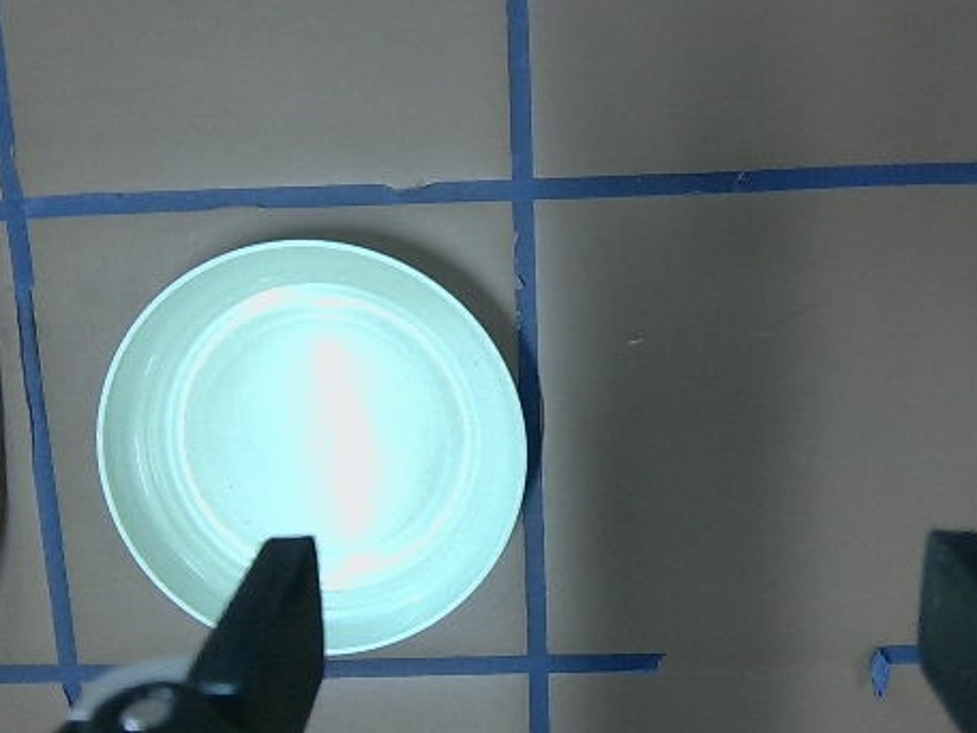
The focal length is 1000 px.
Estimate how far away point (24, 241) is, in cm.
46.5
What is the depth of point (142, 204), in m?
0.461
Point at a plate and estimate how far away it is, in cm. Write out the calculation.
Location: (303, 389)
Opposite edges: (104, 392), (521, 492)
Apparent size = √((521 − 104)² + (492 − 392)²) = 429 px
Physical size ≈ 19.7 cm
Distance = focal length × physical size ÷ apparent size = 1000 × 19.7 ÷ 429 = 45.9 cm
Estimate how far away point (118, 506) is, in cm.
46.9
